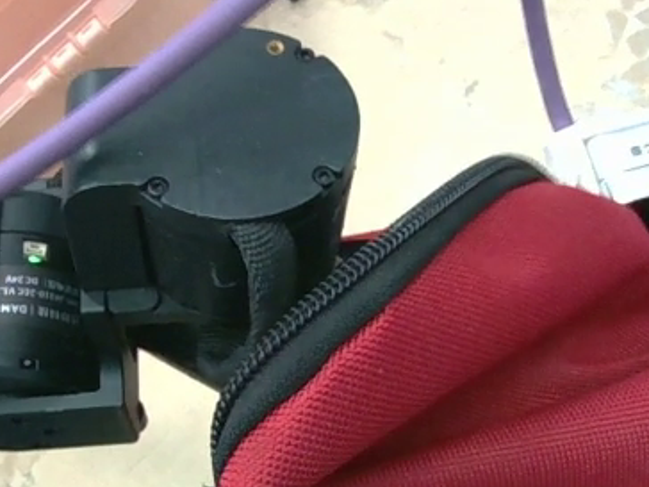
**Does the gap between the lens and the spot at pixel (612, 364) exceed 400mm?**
No

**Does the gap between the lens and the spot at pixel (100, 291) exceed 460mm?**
No

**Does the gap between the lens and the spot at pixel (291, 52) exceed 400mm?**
No

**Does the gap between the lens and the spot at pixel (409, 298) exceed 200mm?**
No

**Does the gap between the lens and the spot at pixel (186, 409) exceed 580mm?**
No

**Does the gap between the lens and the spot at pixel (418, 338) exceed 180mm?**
No

